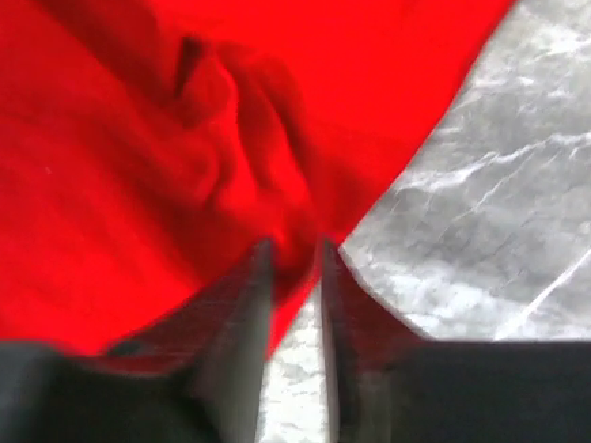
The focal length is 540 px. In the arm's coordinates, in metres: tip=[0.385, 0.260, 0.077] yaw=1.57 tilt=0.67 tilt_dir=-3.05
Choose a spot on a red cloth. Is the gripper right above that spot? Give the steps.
Red cloth: at (80, 155)
Going straight down, the gripper lands at: (311, 208)
Offset right in the picture ≈ -0.088 m
Offset up in the picture ≈ 0.020 m
Picture right, in the arm's axes = (cos(yaw), sin(yaw)) = (cos(1.57), sin(1.57)) = (0.001, 1.000)
Picture up, in the arm's axes = (-sin(yaw), cos(yaw)) = (-1.000, 0.001)
Move = offset right × picture right + offset up × picture up = -0.088 × (0.001, 1.000) + 0.020 × (-1.000, 0.001) = (-0.020, -0.088) m
Goal = tip + move = (0.385, 0.260) + (-0.020, -0.088) = (0.365, 0.172) m
Length of the move = √((-0.020)² + (-0.088)²) = 0.090 m
Lined up (within 0.02 m)? 0.090 ≥ 0.02, so no
